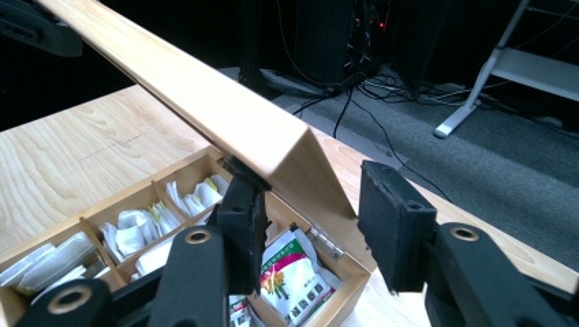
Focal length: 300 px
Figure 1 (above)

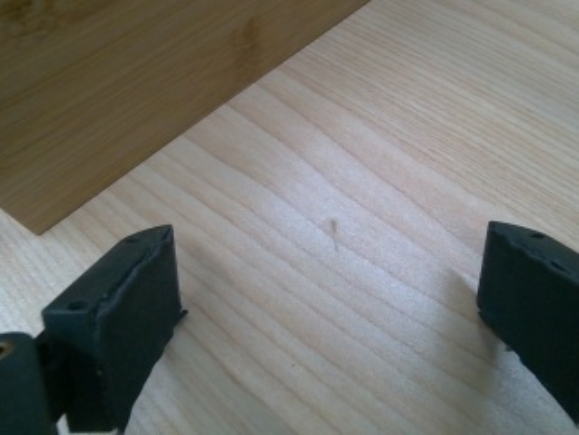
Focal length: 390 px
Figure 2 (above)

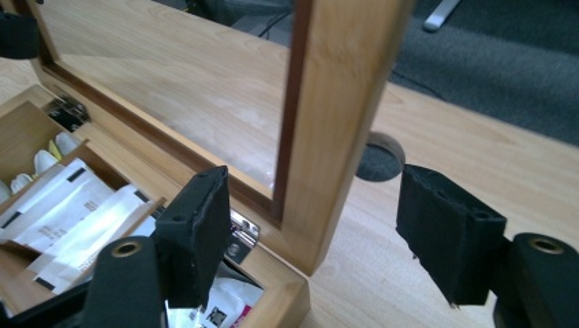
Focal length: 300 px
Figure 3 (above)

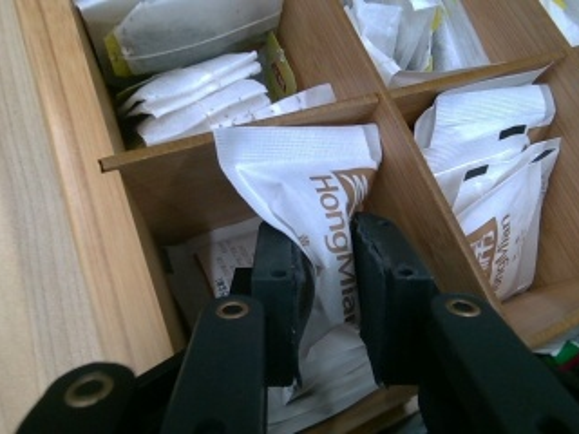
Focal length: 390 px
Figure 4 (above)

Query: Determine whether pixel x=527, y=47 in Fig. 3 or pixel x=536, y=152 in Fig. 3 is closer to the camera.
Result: Pixel x=536, y=152 in Fig. 3 sits closer.
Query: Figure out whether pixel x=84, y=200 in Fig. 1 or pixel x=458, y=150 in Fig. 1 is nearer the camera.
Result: Pixel x=84, y=200 in Fig. 1, I think.
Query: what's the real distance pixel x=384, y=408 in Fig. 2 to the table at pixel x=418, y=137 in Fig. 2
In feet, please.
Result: ~0.3 feet
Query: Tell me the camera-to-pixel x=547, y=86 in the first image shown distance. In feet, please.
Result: The depth is 4.9 feet.
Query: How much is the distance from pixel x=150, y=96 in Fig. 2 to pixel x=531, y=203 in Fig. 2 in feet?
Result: It's about 0.4 feet.
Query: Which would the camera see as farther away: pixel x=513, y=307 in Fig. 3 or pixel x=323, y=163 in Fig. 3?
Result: Farther: pixel x=323, y=163 in Fig. 3
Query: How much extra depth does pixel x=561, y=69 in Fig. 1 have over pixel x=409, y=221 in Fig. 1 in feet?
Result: Depth difference is 4.5 feet.
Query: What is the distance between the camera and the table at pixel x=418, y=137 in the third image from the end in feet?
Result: Depth: 0.4 feet.
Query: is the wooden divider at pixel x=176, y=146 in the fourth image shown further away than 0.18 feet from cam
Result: yes
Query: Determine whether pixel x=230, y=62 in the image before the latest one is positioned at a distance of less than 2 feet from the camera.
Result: yes
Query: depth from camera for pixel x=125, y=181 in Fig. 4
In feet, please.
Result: Looks like 0.3 feet.
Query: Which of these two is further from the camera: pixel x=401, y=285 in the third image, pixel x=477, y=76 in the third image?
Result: Pixel x=477, y=76 in the third image is the farther one.
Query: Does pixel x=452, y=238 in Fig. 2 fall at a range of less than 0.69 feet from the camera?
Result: yes
